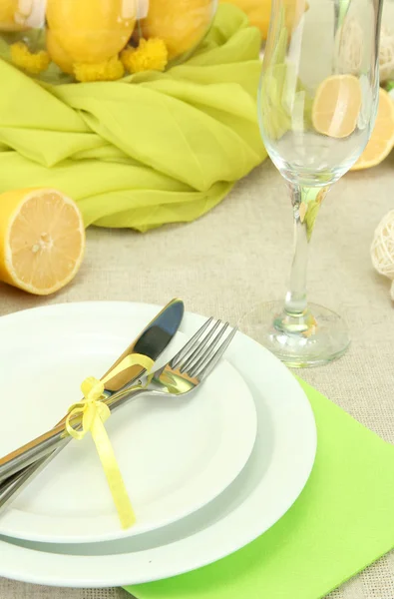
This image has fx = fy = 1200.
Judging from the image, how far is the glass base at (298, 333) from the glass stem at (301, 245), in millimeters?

around 60 mm

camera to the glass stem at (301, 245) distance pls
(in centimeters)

around 74.9 cm

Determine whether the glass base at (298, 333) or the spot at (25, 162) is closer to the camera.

the glass base at (298, 333)

